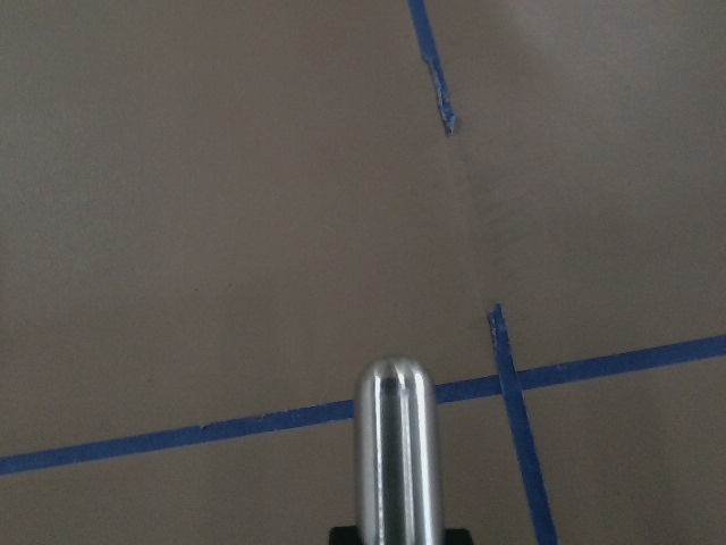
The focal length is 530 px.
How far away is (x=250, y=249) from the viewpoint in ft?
1.03

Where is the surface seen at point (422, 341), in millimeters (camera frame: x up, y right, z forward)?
(-35, 32, 285)

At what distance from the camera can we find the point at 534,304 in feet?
0.92

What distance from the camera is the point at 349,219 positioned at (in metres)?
0.31

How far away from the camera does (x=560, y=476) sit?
25.8cm

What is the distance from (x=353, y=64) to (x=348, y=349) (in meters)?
0.18

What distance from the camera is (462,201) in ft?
0.99

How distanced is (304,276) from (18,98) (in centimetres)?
25.3

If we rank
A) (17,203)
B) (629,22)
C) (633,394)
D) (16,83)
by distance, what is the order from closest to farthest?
(633,394), (629,22), (17,203), (16,83)

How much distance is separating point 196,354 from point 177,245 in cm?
6.9

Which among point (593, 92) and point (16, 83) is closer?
point (593, 92)

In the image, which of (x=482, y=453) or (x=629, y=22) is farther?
(x=629, y=22)

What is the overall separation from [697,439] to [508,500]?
0.10m

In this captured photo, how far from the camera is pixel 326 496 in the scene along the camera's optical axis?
27.1cm

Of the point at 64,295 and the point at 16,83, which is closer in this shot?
the point at 64,295

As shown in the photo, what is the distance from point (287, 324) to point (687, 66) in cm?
27.4

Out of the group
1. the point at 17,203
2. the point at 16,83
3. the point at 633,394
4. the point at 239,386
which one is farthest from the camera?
the point at 16,83

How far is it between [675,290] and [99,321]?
12.72 inches

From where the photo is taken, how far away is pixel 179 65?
0.36 m

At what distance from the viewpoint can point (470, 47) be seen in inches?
12.86

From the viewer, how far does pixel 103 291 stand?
0.32m

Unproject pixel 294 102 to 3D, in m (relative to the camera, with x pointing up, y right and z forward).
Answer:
(0.110, -0.044, 0.335)

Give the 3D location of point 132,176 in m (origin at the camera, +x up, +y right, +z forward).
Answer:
(0.064, -0.149, 0.339)
